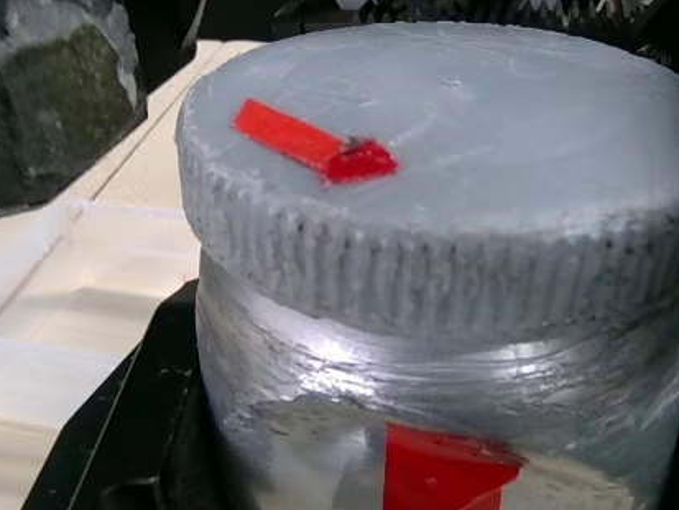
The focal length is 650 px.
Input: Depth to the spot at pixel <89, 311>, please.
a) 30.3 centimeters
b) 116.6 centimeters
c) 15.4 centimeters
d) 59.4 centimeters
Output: a) 30.3 centimeters
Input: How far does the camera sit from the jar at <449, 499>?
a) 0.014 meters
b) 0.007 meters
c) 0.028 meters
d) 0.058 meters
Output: d) 0.058 meters
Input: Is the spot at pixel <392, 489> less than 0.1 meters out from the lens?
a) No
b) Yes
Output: b) Yes
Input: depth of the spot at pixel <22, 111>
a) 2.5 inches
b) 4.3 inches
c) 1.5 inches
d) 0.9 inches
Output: a) 2.5 inches
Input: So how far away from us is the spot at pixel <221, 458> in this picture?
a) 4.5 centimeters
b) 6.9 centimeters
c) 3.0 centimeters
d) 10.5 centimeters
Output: b) 6.9 centimeters
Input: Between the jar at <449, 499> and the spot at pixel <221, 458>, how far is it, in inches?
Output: 1.0 inches.
